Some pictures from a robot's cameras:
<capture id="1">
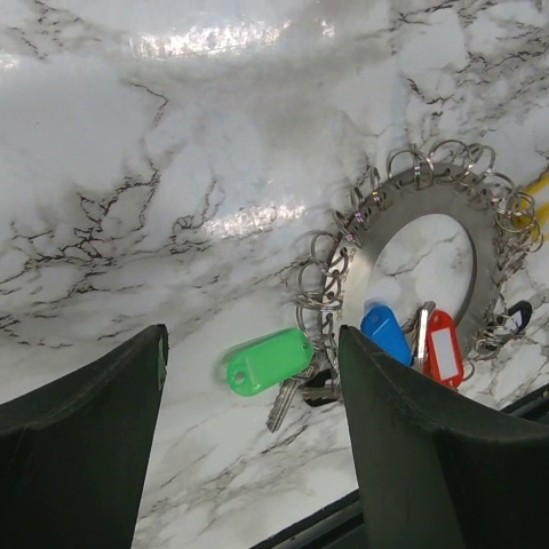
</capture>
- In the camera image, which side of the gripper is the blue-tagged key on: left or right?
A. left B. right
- B
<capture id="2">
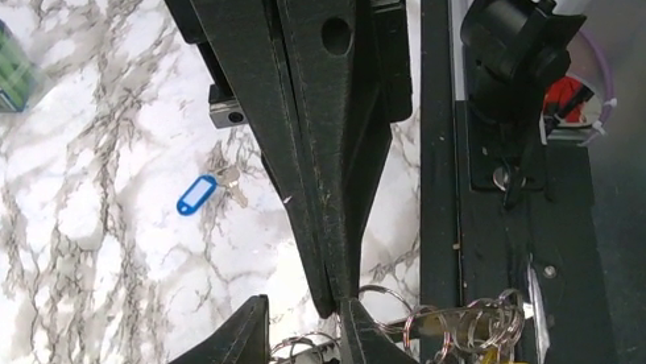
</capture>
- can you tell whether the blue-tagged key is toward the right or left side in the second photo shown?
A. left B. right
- A
